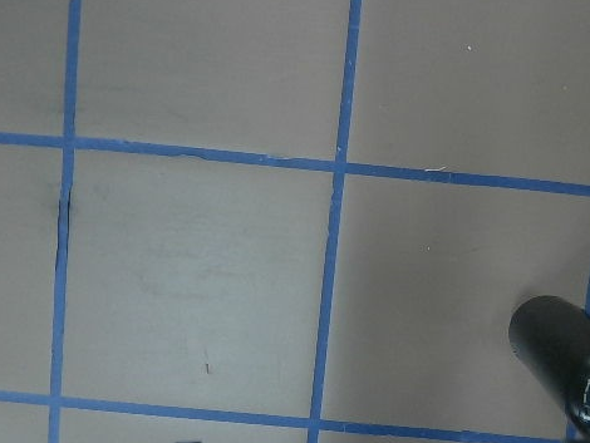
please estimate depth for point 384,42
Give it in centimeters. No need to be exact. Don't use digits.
fifty-one centimetres
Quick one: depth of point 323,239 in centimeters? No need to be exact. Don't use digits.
fifty-two centimetres
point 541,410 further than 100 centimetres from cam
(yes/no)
no
